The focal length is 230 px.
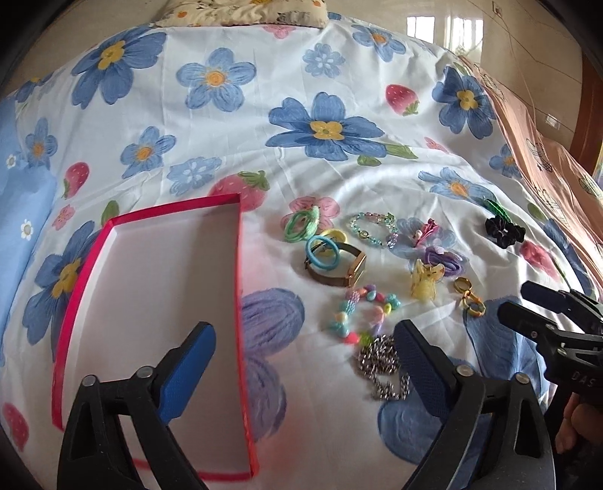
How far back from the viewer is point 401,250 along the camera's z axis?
0.263m

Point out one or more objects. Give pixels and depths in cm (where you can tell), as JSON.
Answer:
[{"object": "gold watch", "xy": [339, 264], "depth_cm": 24.9}, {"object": "clear bead bracelet", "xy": [372, 228]}, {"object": "red-rimmed shallow box", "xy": [150, 301], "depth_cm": 19.9}, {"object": "pastel bead bracelet", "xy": [361, 308]}, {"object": "silver chain", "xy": [381, 365]}]

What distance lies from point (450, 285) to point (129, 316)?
34.6 cm

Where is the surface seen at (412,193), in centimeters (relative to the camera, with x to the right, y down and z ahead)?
(16.7, -10.1, 32.6)

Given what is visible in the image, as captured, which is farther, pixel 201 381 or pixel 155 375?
pixel 201 381

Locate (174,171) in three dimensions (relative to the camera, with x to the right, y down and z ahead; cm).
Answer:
(-26.0, -17.2, 38.5)

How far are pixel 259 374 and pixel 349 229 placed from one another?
0.201m

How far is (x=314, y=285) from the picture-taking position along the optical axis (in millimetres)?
225

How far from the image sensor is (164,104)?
36.2cm

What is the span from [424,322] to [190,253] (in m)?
0.253

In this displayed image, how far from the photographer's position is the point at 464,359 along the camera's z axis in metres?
0.151

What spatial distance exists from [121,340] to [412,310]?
0.951ft

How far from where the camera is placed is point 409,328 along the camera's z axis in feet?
0.313

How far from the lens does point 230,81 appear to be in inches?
15.49

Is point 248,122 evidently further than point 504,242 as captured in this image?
Yes

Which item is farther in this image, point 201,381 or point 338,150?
point 338,150

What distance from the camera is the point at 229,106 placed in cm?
42.3

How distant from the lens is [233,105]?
16.74 inches
